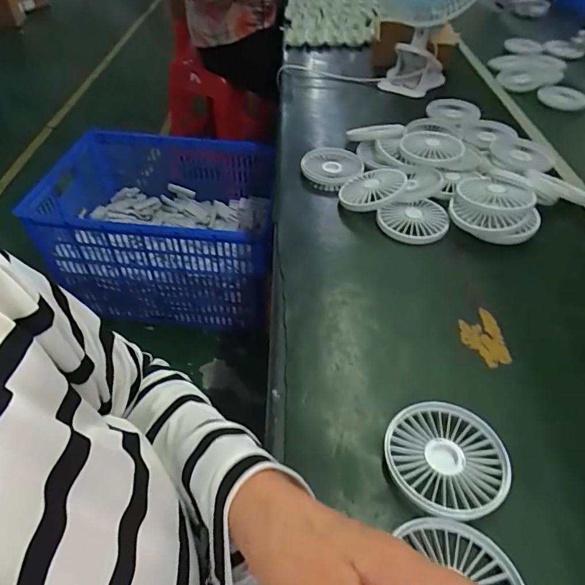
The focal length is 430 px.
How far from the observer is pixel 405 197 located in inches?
21.42

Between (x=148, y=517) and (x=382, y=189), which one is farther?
(x=382, y=189)

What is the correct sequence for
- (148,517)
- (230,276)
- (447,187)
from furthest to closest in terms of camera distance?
(230,276) > (447,187) > (148,517)

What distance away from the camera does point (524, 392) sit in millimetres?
382

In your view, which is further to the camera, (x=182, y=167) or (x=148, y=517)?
(x=182, y=167)

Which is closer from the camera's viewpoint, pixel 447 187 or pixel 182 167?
pixel 447 187

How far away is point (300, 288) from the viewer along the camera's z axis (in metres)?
0.478

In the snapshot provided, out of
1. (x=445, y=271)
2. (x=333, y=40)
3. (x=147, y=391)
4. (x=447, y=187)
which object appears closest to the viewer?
(x=147, y=391)

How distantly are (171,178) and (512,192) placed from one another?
1079mm

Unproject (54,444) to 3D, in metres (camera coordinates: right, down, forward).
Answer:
(-0.106, 0.068, 0.191)

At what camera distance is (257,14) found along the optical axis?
1193 millimetres

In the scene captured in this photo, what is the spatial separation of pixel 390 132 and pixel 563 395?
0.430m

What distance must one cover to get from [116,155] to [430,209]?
1.098 m

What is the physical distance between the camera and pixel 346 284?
47.7cm

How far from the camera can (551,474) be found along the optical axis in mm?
329

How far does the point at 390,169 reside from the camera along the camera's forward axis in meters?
0.592

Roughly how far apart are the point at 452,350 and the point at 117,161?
124.3 cm

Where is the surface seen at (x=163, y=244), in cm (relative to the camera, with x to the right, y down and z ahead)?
(-33.1, -12.2, 109.6)

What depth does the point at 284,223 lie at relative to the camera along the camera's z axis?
55.4cm

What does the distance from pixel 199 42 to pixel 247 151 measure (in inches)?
13.30

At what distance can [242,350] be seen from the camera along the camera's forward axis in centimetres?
121.0

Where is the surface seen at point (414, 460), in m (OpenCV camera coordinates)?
(0.093, 0.128, 0.326)

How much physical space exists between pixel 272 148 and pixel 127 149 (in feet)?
1.440
